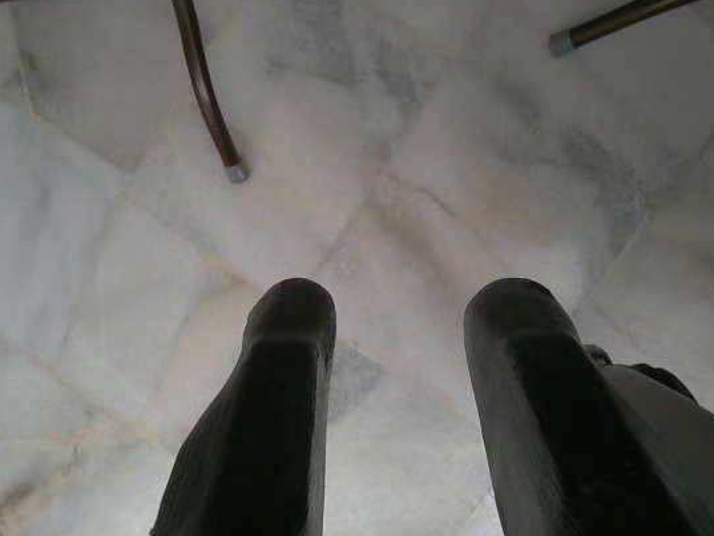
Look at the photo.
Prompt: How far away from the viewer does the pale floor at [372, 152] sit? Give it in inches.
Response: 25.1 inches.

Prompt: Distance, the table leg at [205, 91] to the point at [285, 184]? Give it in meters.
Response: 0.135 meters.

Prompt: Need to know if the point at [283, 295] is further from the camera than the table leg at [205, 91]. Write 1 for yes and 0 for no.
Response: 0

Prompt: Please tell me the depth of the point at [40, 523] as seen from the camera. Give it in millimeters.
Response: 708 millimeters.

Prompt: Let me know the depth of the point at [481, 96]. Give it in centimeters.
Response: 62.2 centimeters.

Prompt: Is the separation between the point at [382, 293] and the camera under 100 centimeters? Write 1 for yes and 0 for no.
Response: 1

